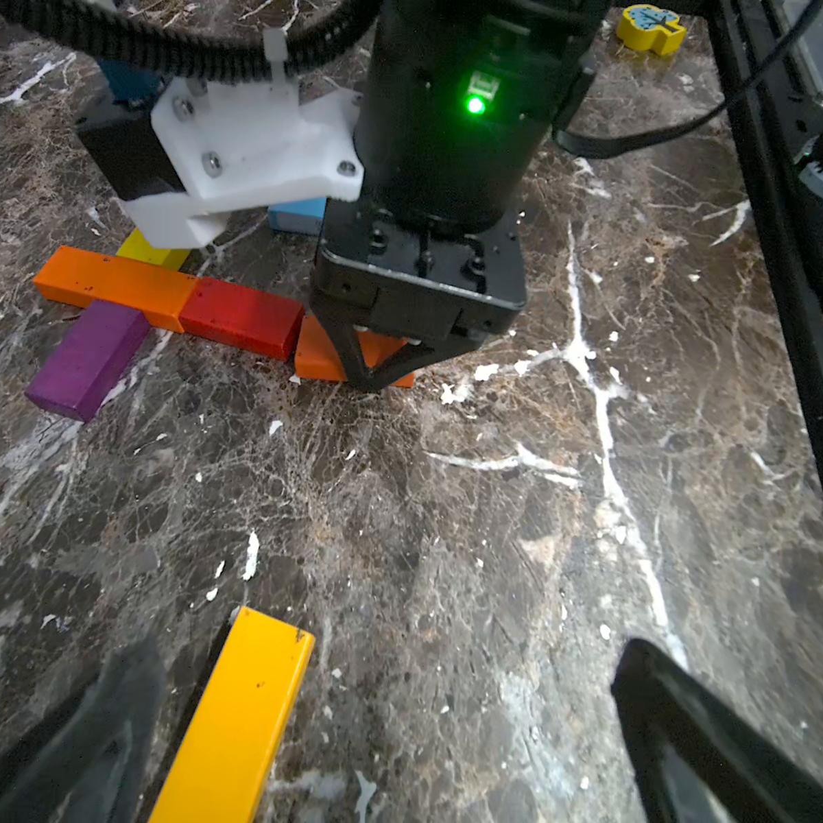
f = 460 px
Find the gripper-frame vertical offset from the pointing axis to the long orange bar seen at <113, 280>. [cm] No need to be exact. up by 3 cm
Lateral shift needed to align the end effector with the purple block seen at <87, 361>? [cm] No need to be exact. left by 14 cm
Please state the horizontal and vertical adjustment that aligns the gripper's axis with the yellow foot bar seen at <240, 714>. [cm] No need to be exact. left by 5 cm, down by 7 cm
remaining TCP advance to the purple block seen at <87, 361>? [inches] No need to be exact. ~6 in
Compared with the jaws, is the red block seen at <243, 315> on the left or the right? left
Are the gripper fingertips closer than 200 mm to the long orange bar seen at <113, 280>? no
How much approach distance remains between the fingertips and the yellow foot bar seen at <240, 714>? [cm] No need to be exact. ~3 cm
